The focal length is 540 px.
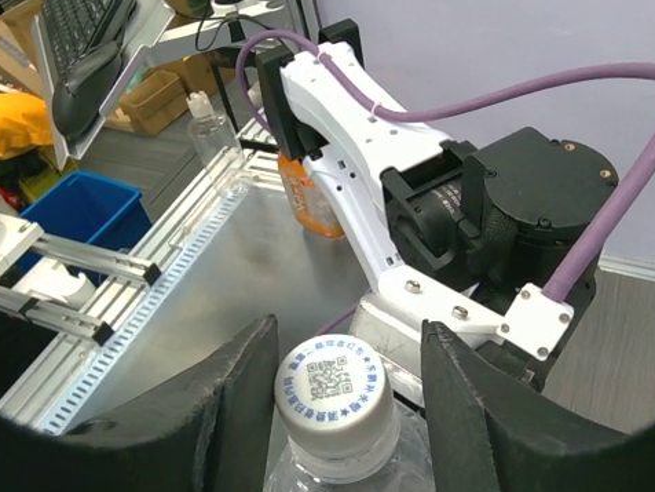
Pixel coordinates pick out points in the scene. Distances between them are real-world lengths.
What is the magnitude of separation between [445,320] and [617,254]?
695 millimetres

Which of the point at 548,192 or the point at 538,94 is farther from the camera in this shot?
the point at 538,94

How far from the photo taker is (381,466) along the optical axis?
0.14m

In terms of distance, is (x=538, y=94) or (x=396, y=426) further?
(x=538, y=94)

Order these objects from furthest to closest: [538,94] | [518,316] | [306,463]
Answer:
1. [538,94]
2. [518,316]
3. [306,463]

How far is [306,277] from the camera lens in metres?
0.80

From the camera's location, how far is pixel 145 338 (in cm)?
78.6

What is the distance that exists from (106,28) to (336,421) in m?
0.57

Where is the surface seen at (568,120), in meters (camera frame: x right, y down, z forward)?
(0.298, -0.154, 0.650)

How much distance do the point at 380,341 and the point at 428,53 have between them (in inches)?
22.71

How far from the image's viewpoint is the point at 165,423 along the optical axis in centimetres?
7.4

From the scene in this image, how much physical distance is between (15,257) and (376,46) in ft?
2.22

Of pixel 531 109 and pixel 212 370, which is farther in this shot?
pixel 531 109

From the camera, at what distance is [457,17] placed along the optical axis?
625 mm

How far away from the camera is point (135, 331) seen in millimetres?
798

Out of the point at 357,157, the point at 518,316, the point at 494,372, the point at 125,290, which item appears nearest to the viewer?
the point at 494,372

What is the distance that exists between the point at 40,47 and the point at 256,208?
37.8 cm

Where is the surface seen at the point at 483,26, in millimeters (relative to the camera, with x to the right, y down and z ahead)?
(181, -252, 617)

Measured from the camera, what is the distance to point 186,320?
0.79 metres

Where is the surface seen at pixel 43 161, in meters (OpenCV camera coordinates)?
(-1.238, -0.365, 2.428)

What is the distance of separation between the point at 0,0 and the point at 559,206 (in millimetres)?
3324

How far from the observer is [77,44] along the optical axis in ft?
1.97

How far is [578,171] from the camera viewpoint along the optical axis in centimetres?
22.3
